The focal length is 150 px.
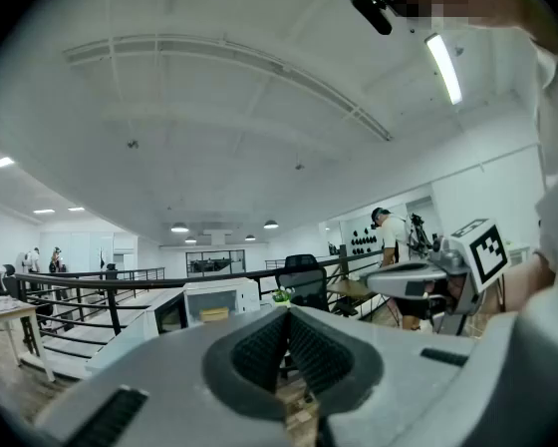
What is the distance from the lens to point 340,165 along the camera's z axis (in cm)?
401.7

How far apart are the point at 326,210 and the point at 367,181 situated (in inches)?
60.53

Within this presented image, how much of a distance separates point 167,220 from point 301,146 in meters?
6.125

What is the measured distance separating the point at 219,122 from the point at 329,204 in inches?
141.58

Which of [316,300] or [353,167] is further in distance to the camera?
[353,167]

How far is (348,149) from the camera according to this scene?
3517 mm

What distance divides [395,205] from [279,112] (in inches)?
180.16

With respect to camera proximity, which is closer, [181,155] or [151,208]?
[181,155]

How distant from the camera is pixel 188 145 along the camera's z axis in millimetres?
2853

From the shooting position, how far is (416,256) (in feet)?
3.578

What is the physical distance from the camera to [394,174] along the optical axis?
2.886 metres

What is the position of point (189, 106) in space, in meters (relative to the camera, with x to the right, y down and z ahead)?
(-1.511, -1.968, 1.994)

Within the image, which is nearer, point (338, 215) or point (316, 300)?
point (316, 300)

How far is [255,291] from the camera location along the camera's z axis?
0.841m

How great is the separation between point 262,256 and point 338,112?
624.6 cm

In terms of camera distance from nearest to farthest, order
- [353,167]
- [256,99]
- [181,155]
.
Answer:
[256,99] < [181,155] < [353,167]

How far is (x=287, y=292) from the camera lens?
0.986 meters

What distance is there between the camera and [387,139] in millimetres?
2794

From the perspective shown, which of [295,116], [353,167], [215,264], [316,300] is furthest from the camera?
[215,264]

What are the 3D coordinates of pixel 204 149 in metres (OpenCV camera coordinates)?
(-1.690, -1.690, 3.089)

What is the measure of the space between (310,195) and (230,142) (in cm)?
305.9

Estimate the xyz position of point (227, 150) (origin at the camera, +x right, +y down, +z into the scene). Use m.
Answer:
(-1.196, -1.698, 3.251)

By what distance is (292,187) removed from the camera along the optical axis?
5.307 meters
